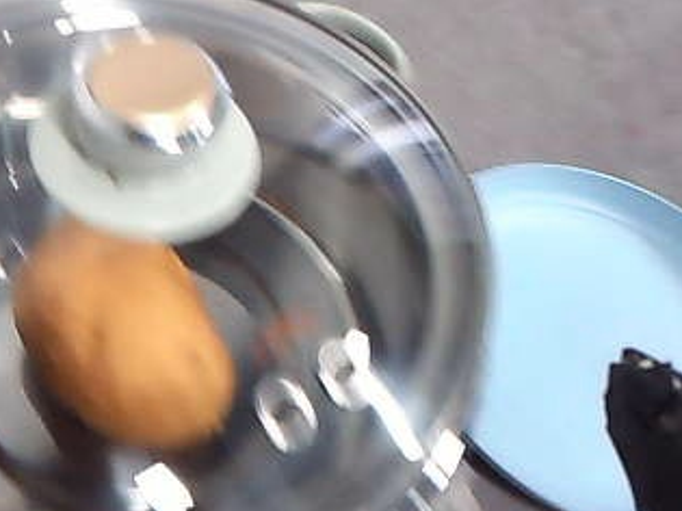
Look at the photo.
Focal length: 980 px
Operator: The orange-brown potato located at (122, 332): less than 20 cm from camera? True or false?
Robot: false
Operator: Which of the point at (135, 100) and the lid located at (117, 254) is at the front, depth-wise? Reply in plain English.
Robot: The point at (135, 100), by the look of it.
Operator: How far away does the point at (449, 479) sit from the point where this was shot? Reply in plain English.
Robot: Estimated at 33.1 cm.
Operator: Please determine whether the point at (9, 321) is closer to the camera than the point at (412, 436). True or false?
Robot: false
